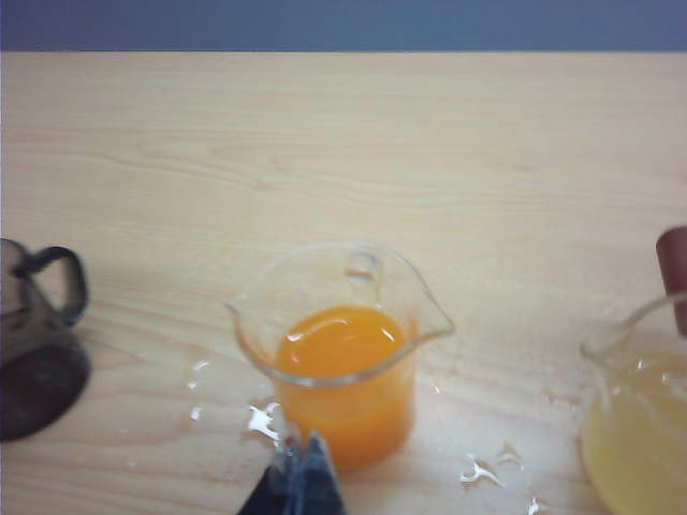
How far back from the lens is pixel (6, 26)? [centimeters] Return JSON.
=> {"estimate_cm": 58.1}
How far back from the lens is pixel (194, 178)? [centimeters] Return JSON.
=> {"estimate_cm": 33.6}
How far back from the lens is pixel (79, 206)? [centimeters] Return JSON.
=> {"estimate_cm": 32.2}
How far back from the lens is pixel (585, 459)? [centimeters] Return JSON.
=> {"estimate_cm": 16.9}
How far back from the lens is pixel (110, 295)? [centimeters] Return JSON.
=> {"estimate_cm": 25.6}
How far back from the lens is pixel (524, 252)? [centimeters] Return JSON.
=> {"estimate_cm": 25.2}
